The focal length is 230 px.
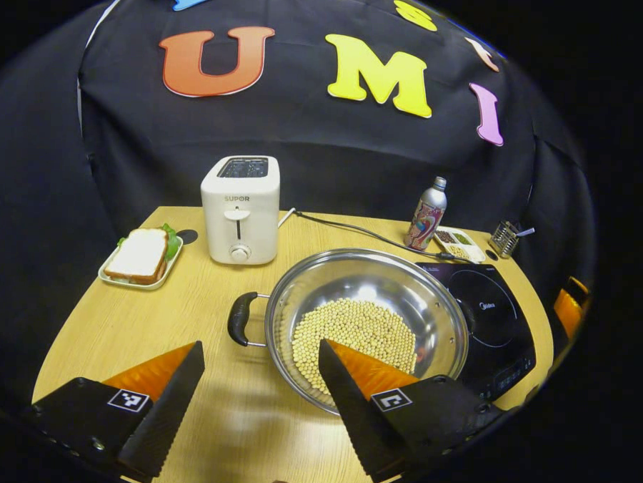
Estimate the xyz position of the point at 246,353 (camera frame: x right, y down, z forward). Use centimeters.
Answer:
(-8.4, 15.5, 23.7)

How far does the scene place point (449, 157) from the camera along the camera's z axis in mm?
654

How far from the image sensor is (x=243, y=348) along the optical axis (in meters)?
0.242

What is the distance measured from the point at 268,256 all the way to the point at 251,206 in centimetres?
10.6

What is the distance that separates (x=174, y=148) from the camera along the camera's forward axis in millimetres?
464

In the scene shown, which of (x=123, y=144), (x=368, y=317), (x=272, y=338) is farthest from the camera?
(x=123, y=144)

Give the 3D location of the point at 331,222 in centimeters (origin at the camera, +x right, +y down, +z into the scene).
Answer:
(2.5, -5.1, 53.0)

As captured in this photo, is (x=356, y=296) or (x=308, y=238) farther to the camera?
(x=308, y=238)

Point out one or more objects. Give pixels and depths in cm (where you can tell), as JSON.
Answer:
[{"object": "plate", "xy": [138, 285], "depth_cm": 26.3}, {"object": "utensil holder", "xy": [504, 237]}, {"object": "divided dish", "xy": [458, 238], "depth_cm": 55.7}, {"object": "steel pot", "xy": [361, 282], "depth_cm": 34.7}, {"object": "white toaster", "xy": [240, 210], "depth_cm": 29.8}, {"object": "black induction cooktop", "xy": [493, 321]}]

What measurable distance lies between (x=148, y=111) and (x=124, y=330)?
0.599m

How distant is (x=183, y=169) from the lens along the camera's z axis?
19.82 inches

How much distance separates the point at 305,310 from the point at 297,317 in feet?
0.056

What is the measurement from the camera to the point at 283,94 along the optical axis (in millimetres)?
471

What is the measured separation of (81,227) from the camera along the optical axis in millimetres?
360

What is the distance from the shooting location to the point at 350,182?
2.122ft

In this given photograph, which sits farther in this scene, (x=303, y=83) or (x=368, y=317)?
(x=303, y=83)

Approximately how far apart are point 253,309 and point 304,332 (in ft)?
0.267

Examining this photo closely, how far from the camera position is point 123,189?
0.457 m
